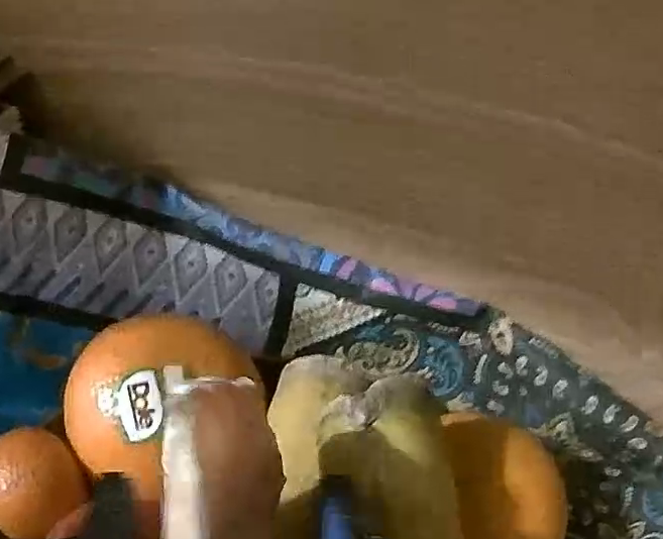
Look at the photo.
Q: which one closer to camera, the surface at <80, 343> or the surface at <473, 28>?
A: the surface at <473, 28>
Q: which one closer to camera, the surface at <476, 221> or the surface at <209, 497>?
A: the surface at <209, 497>
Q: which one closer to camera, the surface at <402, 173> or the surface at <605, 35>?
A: the surface at <605, 35>
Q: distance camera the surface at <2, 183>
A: roughly 0.199 m
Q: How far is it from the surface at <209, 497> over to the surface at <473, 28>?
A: roughly 0.149 m
